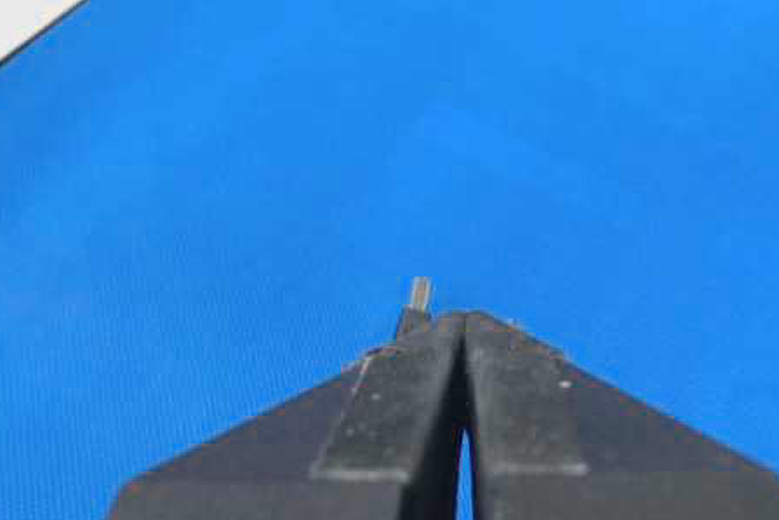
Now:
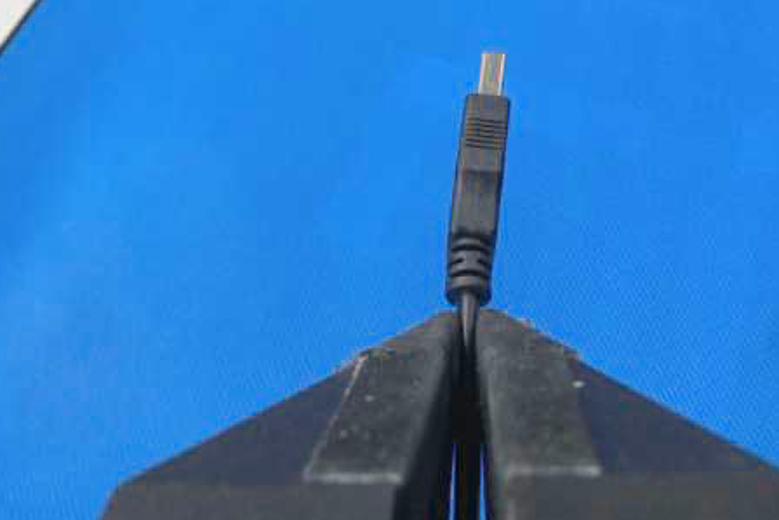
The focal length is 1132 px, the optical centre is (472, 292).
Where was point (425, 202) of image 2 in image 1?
[427, 229]
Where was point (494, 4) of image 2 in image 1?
[512, 84]
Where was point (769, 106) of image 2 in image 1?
[745, 215]
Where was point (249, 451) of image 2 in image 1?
on the gripper
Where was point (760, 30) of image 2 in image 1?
[743, 153]
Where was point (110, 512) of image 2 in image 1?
on the gripper
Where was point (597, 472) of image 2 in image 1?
on the gripper
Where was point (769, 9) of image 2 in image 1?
[752, 138]
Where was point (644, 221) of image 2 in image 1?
[625, 285]
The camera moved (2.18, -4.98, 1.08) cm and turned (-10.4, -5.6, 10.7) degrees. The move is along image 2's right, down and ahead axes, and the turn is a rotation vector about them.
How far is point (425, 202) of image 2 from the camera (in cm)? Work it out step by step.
Same point in image 1: (427, 229)
Lens distortion: small
With the camera's turn undone = (427, 229) rotated by (10.4, 5.6, -10.7) degrees = (507, 19)
Disparity in y = 19 − 202 = -183 px
Pixels from centre = 19 − 292 = -273 px
Depth = (focal length × move down − pixels from centre × move ahead) ÷ disparity = (1132 × (-4.98) − (-273) × 1.08) ÷ (-183) = (-5637.36 − (-294.84)) ÷ (-183) = -5342.52 ÷ (-183) = 29.2 cm
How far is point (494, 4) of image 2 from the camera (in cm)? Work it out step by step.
Same point in image 1: (512, 84)
Lens distortion: small
With the camera's turn undone = (512, 84) rotated by (10.4, 5.6, -10.7) degrees = (566, -154)
Disparity in y = -154 − 4 = -158 px
Pixels from centre = -154 − 292 = -446 px
Depth = (focal length × move down − pixels from centre × move ahead) ÷ disparity = (1132 × (-4.98) − (-446) × 1.08) ÷ (-158) = (-5637.36 − (-481.68)) ÷ (-158) = -5155.68 ÷ (-158) = 32.6 cm
